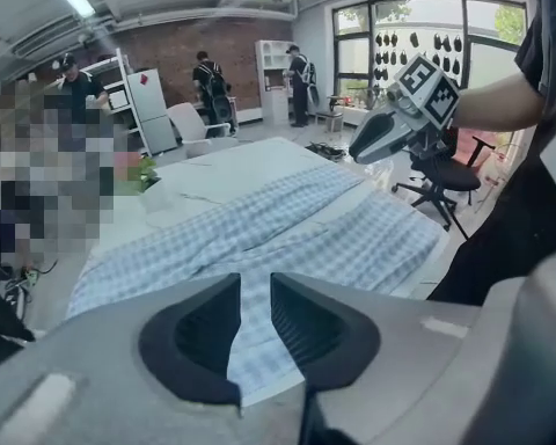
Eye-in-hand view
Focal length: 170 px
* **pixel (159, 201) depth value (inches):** 14.7
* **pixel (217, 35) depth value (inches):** 83.6
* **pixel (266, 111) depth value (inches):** 140.7
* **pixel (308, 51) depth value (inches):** 111.8
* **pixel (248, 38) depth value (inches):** 96.5
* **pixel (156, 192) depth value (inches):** 14.1
